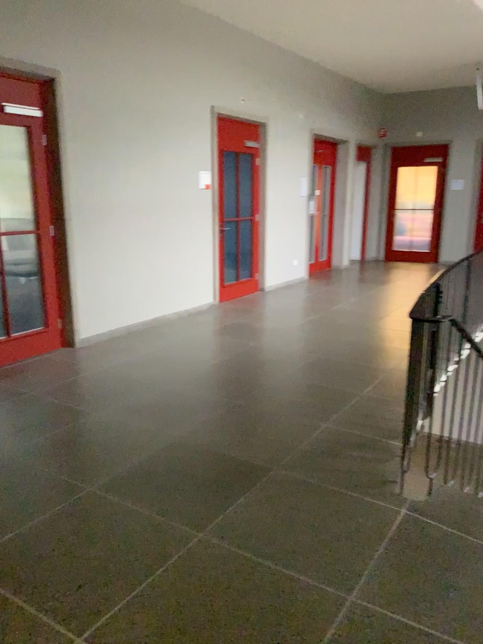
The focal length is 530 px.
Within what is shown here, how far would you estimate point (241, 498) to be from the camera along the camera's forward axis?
2.61 m

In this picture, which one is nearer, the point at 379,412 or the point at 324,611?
the point at 324,611

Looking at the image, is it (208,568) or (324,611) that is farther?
(208,568)

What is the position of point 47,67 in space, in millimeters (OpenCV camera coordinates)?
(-1629, -2089, 4520)

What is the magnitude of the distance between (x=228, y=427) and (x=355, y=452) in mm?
803

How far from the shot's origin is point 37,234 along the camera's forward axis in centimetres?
469

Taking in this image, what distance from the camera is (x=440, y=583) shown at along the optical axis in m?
2.04

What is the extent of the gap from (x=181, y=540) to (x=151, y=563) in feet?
0.59

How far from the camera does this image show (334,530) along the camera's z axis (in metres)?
2.36

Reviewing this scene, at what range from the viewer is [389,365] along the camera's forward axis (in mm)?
4660

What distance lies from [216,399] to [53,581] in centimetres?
194

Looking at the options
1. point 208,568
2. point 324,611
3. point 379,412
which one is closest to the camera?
point 324,611

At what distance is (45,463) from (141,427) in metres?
0.64

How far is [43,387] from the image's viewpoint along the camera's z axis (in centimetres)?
405

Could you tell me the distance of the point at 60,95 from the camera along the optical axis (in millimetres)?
4695

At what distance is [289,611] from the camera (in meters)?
1.90

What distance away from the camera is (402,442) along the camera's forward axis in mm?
2805

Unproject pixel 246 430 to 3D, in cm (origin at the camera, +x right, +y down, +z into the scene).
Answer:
(4, 73, 337)

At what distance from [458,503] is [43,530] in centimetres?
192

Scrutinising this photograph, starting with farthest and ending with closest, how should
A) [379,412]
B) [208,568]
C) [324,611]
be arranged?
[379,412]
[208,568]
[324,611]

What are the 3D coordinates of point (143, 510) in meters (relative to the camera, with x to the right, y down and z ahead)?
(-0.45, 0.91, 2.48)

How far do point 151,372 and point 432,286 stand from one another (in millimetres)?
2351
